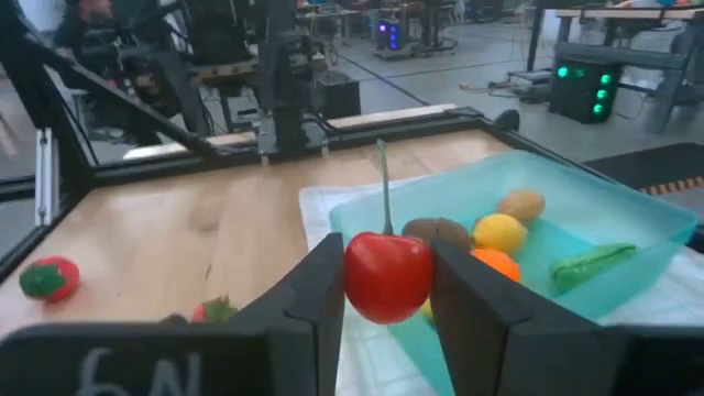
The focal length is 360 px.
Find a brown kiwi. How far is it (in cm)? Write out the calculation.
Position in the image: (426, 229)
Opposite edges: (406, 224), (468, 237)
Size in the image = sqrt((468 - 406)**2 + (237 - 224)**2) = 63 px
True size ~ 5.9 cm
Distance from the camera = focal length * true size / size in the image = 360 * 5.9 / 63 = 33.7 cm
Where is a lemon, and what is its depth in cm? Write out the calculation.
Position in the image: (499, 232)
Opposite edges: (474, 226), (524, 238)
Size in the image = sqrt((524 - 474)**2 + (238 - 226)**2) = 51 px
True size ~ 4.7 cm
Distance from the camera = focal length * true size / size in the image = 360 * 4.7 / 51 = 33.2 cm
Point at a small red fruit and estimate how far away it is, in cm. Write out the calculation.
Position in the image: (50, 279)
Opposite edges: (50, 256), (50, 301)
Size in the image = 301 - 256 = 45 px
True size ~ 4.4 cm
Distance from the camera = focal length * true size / size in the image = 360 * 4.4 / 45 = 35.2 cm
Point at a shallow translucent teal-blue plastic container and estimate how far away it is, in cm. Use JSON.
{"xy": [597, 213], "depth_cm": 36.1}
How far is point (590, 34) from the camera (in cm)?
338.0
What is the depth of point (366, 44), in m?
5.96
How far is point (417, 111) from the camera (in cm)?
81.6
